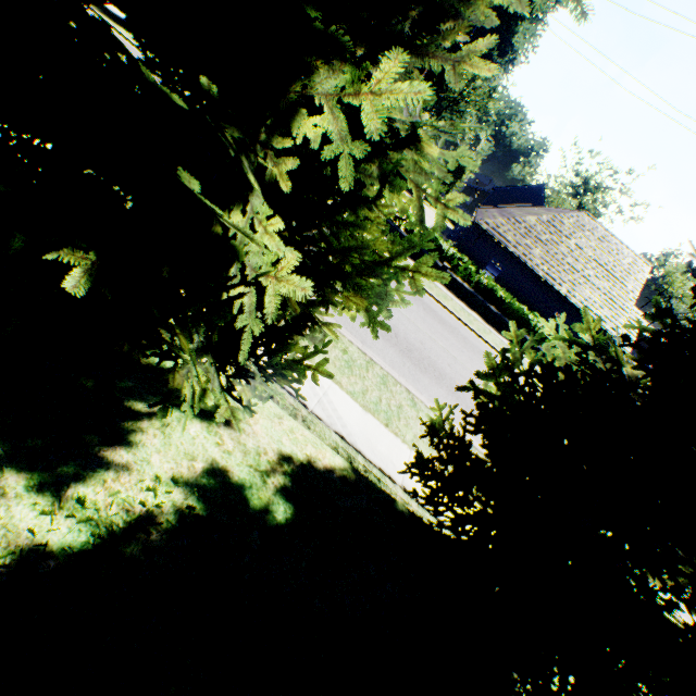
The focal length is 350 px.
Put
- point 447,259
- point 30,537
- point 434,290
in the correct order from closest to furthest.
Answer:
point 30,537
point 434,290
point 447,259

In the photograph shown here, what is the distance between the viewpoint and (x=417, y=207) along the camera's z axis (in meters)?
3.61

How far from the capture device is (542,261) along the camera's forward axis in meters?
21.0

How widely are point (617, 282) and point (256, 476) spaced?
2608cm

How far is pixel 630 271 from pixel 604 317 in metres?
4.51

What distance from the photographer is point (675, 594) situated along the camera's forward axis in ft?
11.0

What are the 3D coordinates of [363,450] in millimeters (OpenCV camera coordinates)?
(302, 1970, 6672)

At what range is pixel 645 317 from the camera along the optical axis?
3.51 meters

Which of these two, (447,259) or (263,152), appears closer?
(263,152)

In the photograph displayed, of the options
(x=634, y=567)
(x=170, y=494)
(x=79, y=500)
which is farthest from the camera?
(x=634, y=567)

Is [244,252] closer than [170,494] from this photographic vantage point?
Yes

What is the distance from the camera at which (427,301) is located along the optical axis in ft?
53.1

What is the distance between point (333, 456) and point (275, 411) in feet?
3.38

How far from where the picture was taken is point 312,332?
366 centimetres

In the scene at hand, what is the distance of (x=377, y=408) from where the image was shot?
25.9 feet

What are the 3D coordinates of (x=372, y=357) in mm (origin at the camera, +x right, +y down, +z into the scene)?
(658, 248, 9352)

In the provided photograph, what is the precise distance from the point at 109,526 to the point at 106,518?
83mm

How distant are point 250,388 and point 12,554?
2365mm

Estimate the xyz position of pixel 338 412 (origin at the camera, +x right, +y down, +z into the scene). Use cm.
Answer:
(-19, 130, 702)

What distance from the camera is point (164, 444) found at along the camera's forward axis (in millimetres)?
3723

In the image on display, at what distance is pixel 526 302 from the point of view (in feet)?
71.3

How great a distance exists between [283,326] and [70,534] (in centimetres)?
241

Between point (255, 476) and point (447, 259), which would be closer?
point (255, 476)
